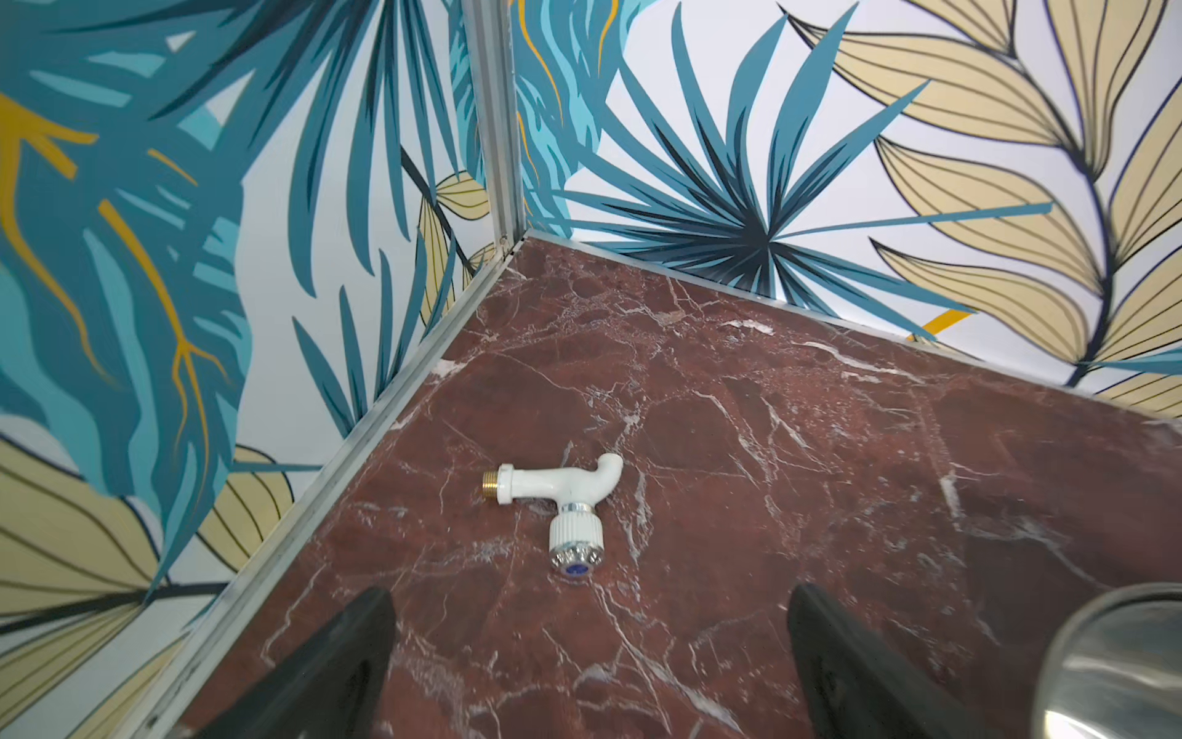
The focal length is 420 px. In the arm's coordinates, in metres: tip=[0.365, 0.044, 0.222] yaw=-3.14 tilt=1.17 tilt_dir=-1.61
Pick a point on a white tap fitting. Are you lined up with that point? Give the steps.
White tap fitting: at (564, 494)
Going straight down, the gripper lands at: (555, 689)
Gap right in the image ≈ 0.000 m
Gap up in the image ≈ 0.106 m
Image right, in the arm's axes = (cos(yaw), sin(yaw)) = (cos(-3.14), sin(-3.14)) = (-1.000, -0.002)
Image up, in the arm's axes = (-sin(yaw), cos(yaw)) = (0.002, -1.000)
Move = gap right · image right + gap up · image up = 0.000 · (-1.000, -0.002) + 0.106 · (0.002, -1.000) = (0.000, -0.106) m
Goal = tip + move = (0.365, 0.044) + (0.000, -0.106) = (0.365, -0.062) m
Distance to move = √(0.000² + (-0.106)²) = 0.106 m
Lined up (within 0.02 m)? 0.106 ≥ 0.02, so no
